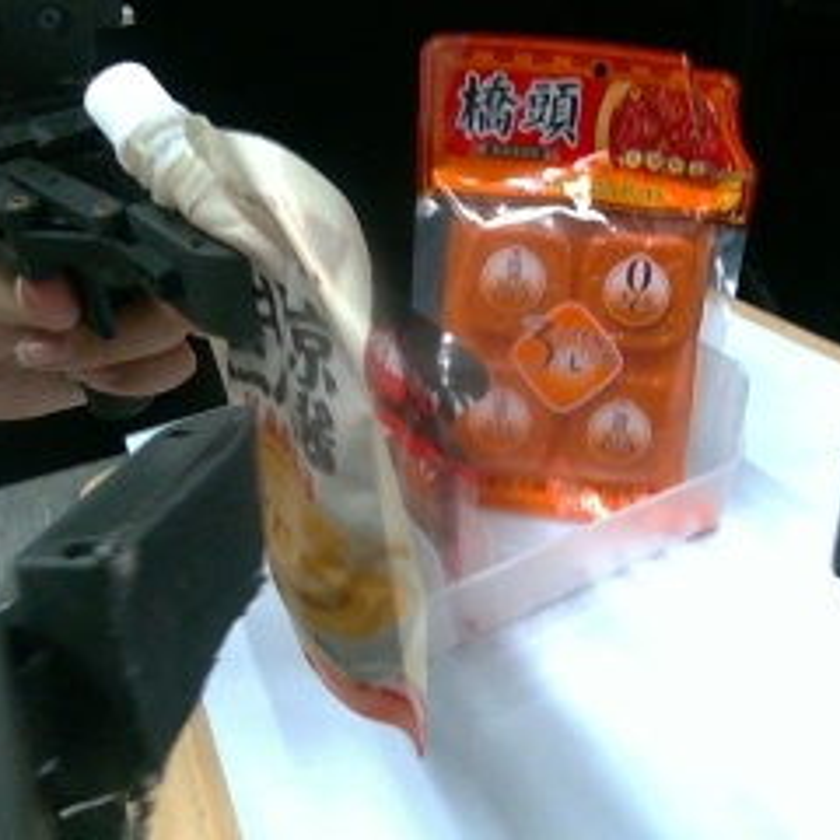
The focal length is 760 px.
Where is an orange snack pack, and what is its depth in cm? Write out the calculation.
Location: (586, 166)
Endpoints: (416, 275), (724, 282)
Apparent span = √((724 − 416)² + (282 − 275)²) = 308 px
Physical span ≈ 17.3 cm
Depth = focal length × physical span / apparent span = 760 × 17.3 / 308 = 42.7 cm
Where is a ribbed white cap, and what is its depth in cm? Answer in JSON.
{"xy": [127, 96], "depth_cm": 16.9}
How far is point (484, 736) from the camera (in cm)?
33.3
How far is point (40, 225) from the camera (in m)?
0.191
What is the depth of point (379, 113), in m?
1.224
